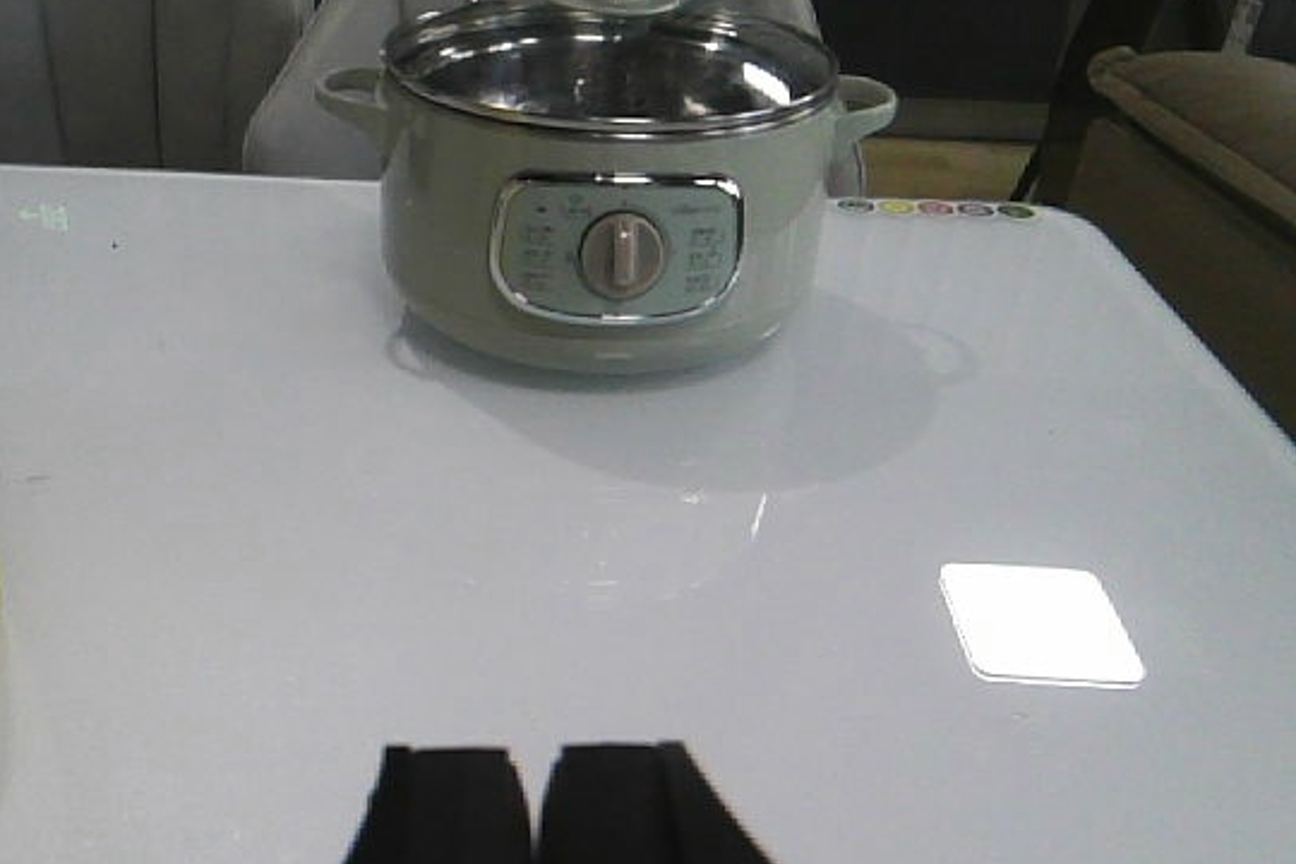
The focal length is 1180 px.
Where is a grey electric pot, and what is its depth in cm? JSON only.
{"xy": [608, 159], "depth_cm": 53.9}
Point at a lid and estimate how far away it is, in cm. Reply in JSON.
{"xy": [522, 80], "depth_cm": 59.5}
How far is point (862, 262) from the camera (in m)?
0.77
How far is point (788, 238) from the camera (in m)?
0.60
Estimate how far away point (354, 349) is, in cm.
65.7
